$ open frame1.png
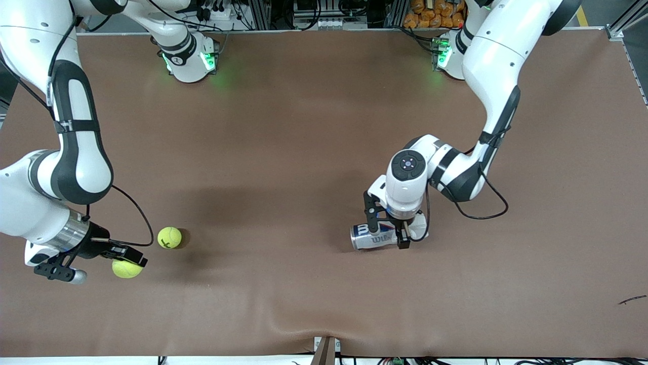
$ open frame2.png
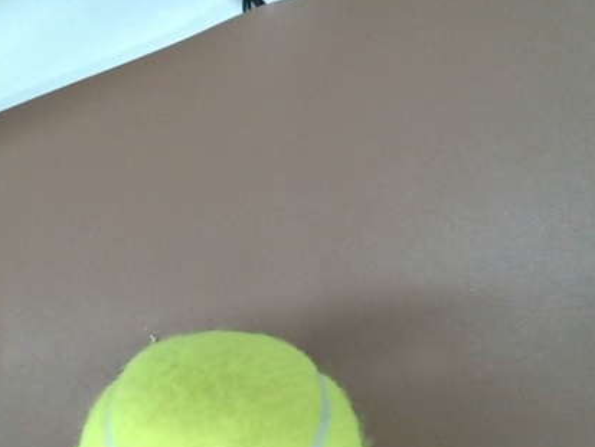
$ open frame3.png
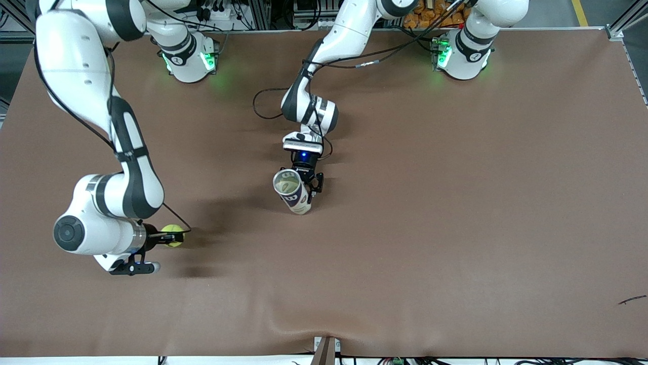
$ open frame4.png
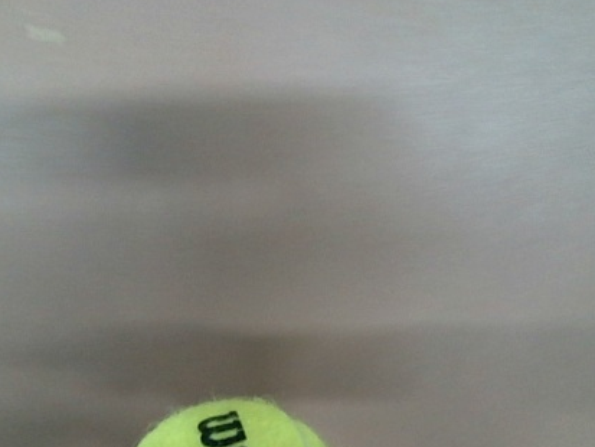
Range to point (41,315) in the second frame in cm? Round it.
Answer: About 40 cm.
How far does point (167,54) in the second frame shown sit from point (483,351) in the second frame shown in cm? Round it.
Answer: That's roughly 29 cm.
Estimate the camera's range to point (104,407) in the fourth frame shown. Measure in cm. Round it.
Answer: Maybe 24 cm.
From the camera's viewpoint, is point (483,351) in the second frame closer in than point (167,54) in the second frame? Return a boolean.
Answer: True
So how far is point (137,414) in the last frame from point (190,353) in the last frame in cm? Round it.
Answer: About 4 cm apart.
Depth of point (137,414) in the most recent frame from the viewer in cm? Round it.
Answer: That's 24 cm.
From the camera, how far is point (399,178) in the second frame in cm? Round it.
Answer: Roughly 35 cm.
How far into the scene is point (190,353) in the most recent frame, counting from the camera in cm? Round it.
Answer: It's 23 cm away.
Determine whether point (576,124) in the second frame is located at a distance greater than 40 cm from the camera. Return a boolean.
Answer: False
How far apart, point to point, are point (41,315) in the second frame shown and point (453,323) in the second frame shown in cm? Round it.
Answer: I get 29 cm.
